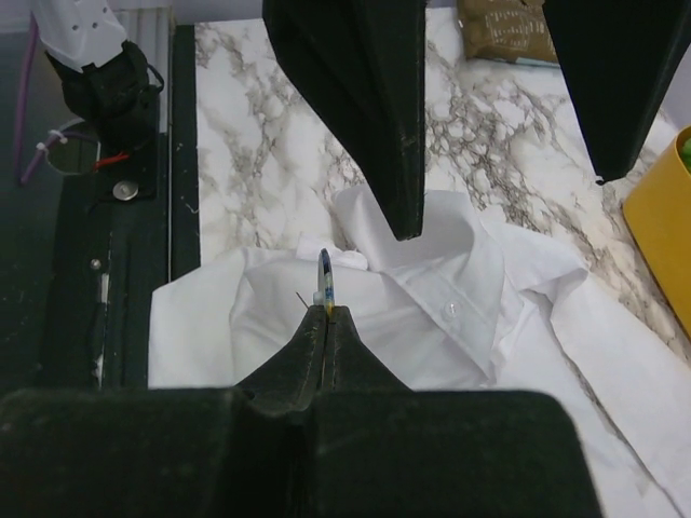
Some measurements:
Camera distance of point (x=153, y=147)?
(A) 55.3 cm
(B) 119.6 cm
A
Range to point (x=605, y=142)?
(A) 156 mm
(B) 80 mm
A
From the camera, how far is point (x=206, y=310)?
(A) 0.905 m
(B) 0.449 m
B
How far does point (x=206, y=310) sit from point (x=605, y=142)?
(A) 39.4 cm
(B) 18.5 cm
A
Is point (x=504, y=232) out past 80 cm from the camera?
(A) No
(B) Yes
A
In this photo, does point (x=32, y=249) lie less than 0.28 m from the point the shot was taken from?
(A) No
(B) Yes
A
